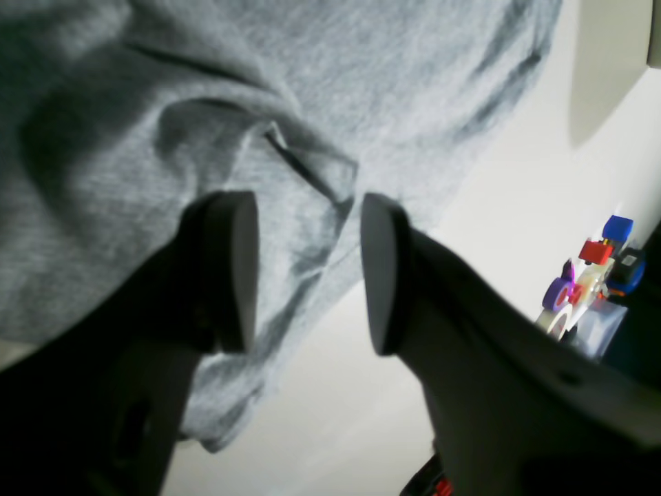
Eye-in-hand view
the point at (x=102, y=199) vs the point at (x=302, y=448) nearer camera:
point at (x=102, y=199)
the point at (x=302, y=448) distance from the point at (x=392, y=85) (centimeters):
26.1
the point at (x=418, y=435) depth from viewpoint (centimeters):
45.0
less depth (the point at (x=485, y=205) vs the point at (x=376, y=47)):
point at (x=376, y=47)
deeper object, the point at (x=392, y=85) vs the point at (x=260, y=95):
point at (x=392, y=85)
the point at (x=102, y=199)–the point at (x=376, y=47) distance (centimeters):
14.7
